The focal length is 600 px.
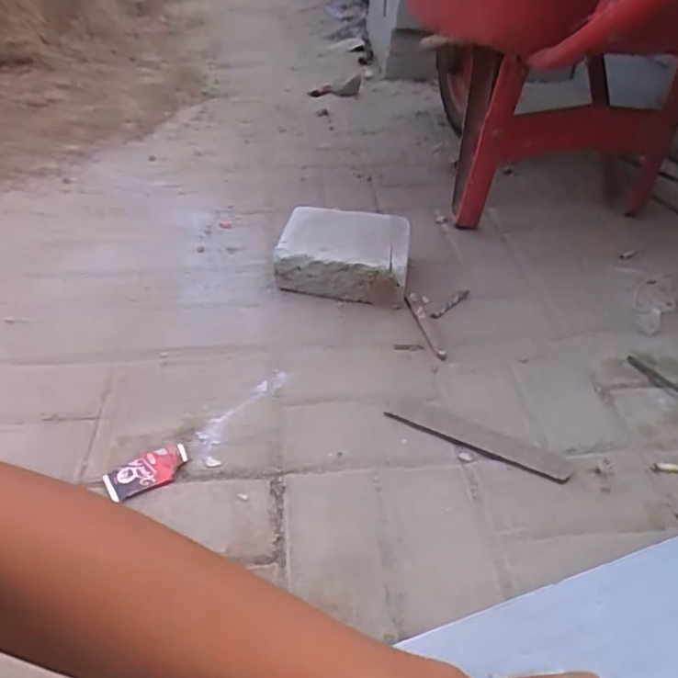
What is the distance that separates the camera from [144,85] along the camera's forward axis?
1455mm

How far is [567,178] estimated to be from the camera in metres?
1.02

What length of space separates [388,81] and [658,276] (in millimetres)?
798

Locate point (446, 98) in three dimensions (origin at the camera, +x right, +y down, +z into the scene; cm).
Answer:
(21.3, -47.5, 118.4)

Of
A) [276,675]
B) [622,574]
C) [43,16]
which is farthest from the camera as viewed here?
[43,16]

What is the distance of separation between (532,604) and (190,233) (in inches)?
30.97

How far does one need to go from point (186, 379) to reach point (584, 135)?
0.73 metres

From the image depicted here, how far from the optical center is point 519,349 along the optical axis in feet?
2.64

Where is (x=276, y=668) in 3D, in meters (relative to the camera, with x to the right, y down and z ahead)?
(-0.025, 0.132, 0.240)

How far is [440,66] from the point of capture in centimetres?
110.3

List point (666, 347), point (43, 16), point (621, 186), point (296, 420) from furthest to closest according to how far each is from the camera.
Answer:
point (43, 16) > point (621, 186) > point (666, 347) > point (296, 420)

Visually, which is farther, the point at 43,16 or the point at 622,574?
the point at 43,16

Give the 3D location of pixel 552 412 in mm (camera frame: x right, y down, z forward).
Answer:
(257, 89, 720)

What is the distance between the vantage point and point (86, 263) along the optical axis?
36.56 inches

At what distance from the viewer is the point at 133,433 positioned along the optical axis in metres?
0.70

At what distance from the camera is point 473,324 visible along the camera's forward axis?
0.85m

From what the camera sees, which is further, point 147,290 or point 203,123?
point 203,123

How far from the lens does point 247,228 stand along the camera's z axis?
1038mm

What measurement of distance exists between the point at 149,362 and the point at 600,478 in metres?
0.57

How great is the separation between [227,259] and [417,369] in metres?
0.38

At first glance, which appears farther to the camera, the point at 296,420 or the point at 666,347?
the point at 666,347

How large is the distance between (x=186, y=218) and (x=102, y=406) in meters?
0.47

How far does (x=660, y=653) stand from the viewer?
0.44m
